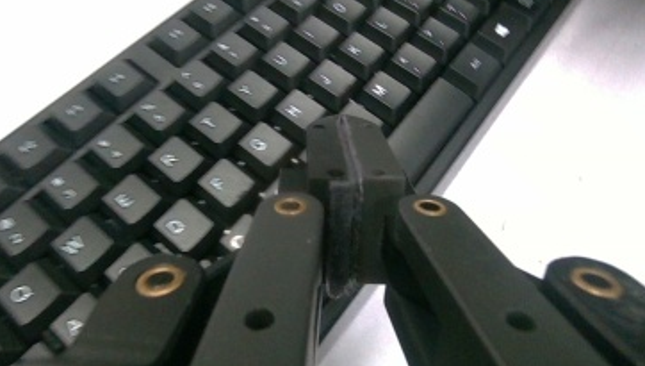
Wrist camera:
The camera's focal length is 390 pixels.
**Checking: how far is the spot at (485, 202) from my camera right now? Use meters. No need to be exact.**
0.15

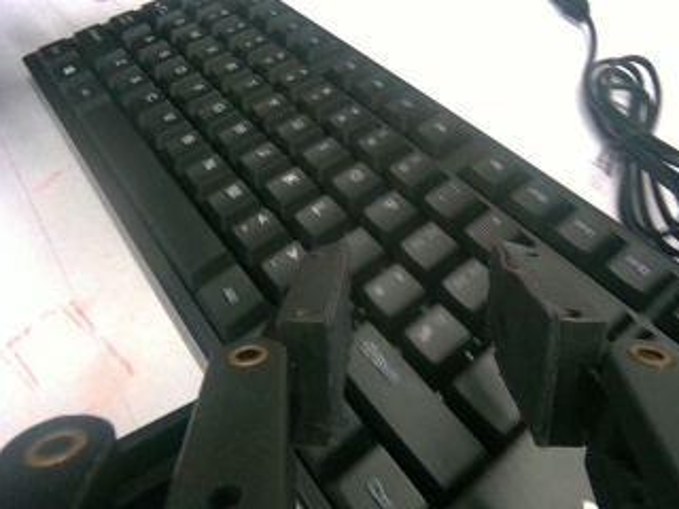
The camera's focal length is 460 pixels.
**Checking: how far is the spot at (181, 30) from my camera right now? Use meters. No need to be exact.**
0.24

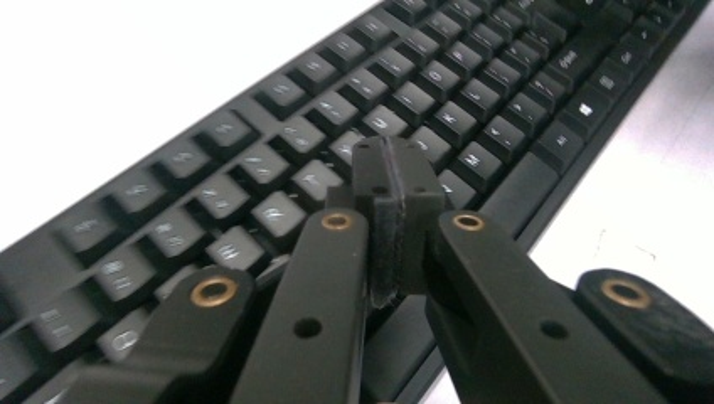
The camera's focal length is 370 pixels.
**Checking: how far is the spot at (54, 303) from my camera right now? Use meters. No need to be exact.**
0.11

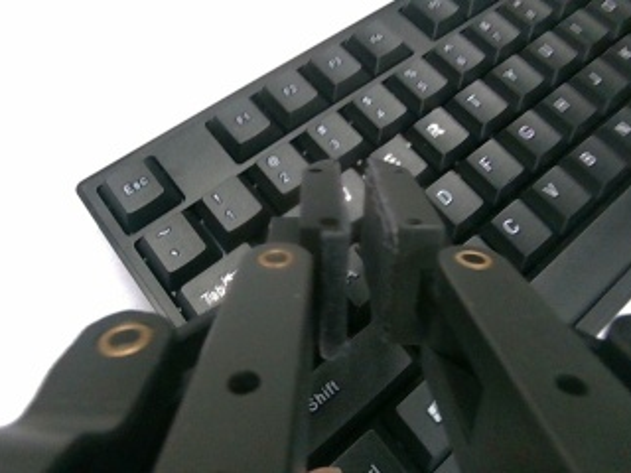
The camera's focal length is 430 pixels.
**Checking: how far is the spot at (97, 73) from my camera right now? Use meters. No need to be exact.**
0.16

